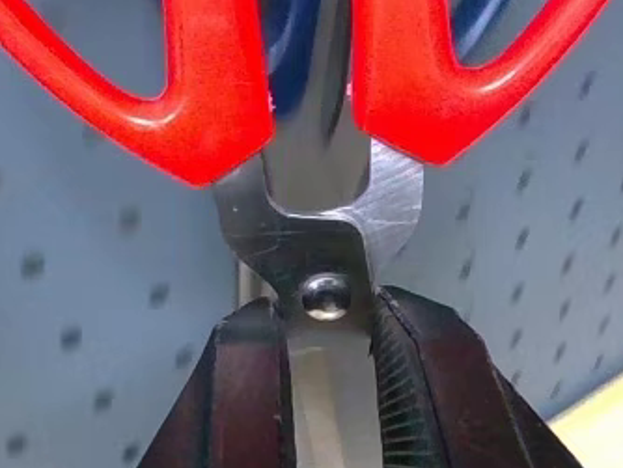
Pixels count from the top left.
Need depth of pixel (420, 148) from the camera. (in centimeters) Depth: 8.3 cm.
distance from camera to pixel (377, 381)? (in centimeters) Somewhere near 10.1 cm.
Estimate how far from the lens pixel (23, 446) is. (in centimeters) Depth: 20.3 cm.
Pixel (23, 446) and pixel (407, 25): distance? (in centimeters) I'd say 18.0 cm.
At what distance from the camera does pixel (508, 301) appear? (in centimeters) That's 27.9 cm.
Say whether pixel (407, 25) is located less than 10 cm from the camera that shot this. yes
